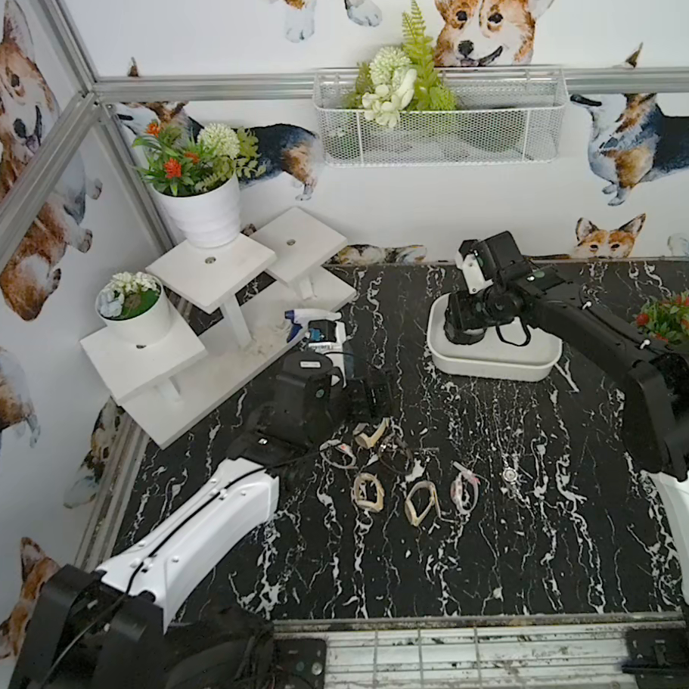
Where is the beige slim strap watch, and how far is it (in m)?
(417, 518), 0.859 m
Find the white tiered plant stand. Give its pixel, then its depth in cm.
(241, 295), 119.2 cm
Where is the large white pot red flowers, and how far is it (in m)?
(195, 178), 0.861 m
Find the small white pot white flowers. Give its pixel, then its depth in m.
(134, 306), 0.859 m
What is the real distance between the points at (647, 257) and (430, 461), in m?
0.695
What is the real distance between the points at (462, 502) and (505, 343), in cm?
25.9
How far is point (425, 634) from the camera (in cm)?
78.8
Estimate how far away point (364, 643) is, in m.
0.785
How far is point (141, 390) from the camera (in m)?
0.864
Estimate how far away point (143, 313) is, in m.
0.845
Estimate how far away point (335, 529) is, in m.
0.878
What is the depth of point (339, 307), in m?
1.171
